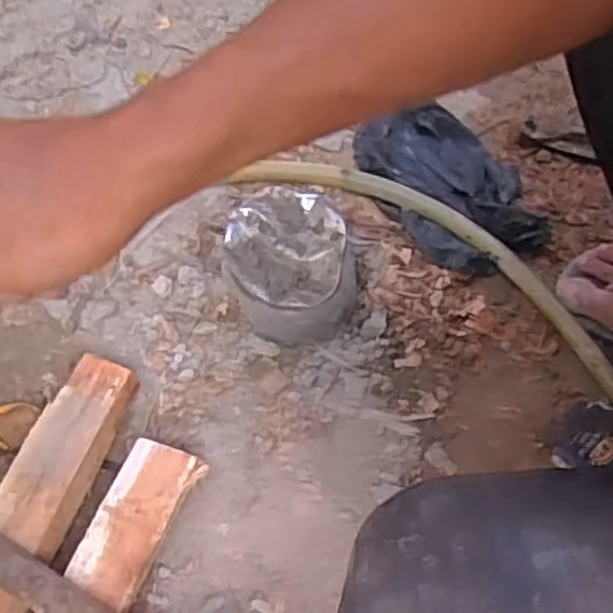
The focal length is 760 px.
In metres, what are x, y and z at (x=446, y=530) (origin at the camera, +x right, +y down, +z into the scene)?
(0.056, 0.090, 0.293)

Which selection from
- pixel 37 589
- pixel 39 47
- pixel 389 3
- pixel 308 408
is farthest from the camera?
pixel 39 47

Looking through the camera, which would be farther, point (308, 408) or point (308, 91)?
point (308, 408)

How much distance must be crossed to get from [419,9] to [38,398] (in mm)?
563

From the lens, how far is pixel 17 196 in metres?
0.289

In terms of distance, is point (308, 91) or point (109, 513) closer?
point (308, 91)

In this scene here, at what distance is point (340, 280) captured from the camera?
0.664 m

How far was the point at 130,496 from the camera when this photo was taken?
0.645 metres

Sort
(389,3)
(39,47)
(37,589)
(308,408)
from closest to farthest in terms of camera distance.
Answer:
(389,3), (37,589), (308,408), (39,47)

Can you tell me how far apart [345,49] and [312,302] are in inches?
14.66

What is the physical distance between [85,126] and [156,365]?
0.450 m

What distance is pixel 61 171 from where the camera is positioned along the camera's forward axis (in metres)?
0.291

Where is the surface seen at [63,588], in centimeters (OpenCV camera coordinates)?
(-19.1, 22.2, 59.3)

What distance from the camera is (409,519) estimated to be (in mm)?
306

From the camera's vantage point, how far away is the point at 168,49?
899 mm

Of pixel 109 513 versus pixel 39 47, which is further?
pixel 39 47

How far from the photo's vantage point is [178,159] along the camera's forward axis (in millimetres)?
299

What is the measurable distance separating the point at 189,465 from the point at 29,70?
497 mm

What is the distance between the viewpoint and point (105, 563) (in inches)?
24.47

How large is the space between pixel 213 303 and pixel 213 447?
0.144m

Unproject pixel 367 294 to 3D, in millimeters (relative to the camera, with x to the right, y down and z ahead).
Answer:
(60, -10, 736)

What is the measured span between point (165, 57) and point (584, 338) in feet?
1.806

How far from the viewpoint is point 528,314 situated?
28.29 inches
